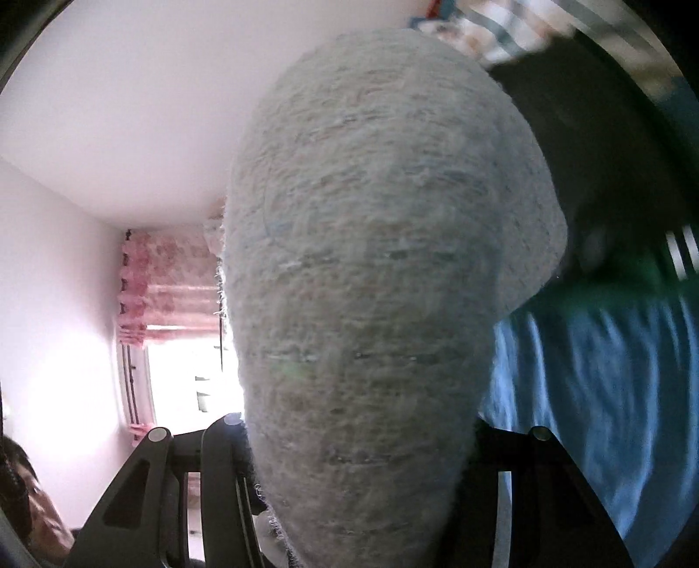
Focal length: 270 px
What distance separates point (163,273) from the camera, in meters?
I'd say 2.222 m.
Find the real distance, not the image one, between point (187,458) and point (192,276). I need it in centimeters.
261.0 cm or so.
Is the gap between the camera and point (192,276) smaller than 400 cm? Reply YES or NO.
YES.
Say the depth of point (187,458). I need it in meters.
I'd estimate 0.063 m.
